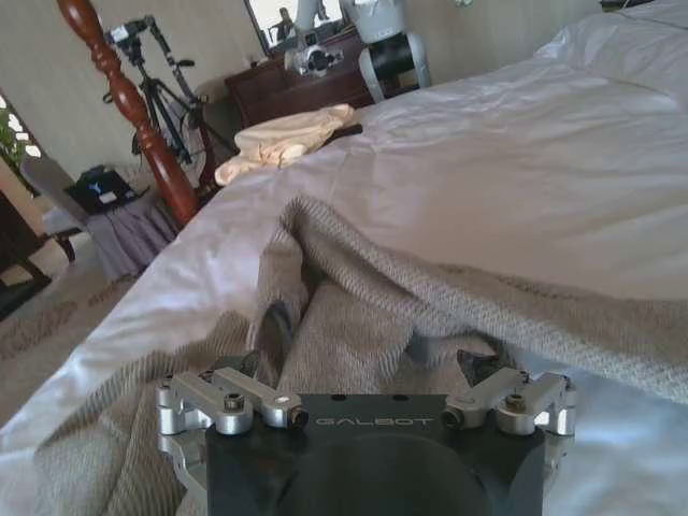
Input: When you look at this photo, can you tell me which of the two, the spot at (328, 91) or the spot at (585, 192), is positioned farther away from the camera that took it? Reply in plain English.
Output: Comparing the spot at (585, 192) and the spot at (328, 91), the more distant object is the spot at (328, 91).
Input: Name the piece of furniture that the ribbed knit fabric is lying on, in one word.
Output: Bed
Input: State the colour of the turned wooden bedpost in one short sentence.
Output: The bedpost is reddish brown.
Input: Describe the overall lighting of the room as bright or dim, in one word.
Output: Dim
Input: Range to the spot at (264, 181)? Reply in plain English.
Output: From the viewpoint of this photo, the spot at (264, 181) is 118.0 cm away.
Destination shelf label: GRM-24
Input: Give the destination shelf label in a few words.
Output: Shelf label GRM-24
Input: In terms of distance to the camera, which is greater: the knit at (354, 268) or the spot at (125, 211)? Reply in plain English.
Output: Seen from the camera, of the knit at (354, 268) and the spot at (125, 211) the further one is the spot at (125, 211).
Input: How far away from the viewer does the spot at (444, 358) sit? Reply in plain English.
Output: In this image, the depth of the spot at (444, 358) is roughly 33.1 cm.
